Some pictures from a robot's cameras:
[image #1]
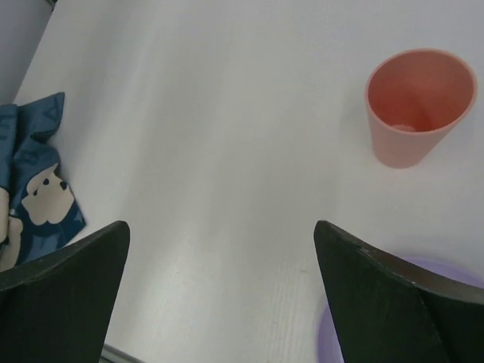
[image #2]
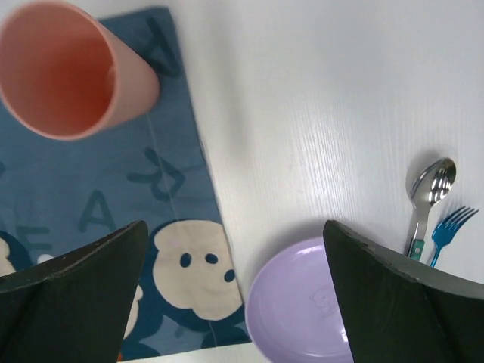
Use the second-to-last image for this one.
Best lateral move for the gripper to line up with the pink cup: right.
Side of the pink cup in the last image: left.
